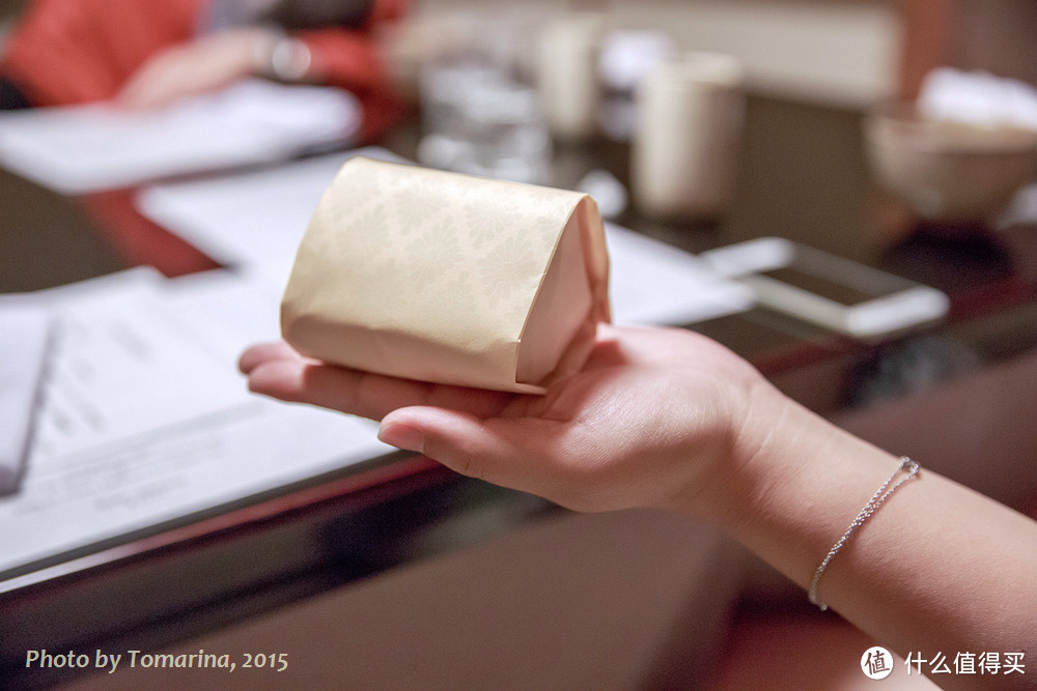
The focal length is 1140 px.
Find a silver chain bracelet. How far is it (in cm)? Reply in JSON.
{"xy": [861, 520], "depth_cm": 36.3}
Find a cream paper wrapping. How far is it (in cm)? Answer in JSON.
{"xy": [449, 279], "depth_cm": 33.8}
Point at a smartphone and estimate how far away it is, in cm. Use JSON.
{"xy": [829, 287], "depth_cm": 49.6}
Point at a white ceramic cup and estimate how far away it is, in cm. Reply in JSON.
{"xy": [689, 136], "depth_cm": 56.6}
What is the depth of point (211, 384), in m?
0.42
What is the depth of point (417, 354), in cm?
34.0
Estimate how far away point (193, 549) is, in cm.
34.6
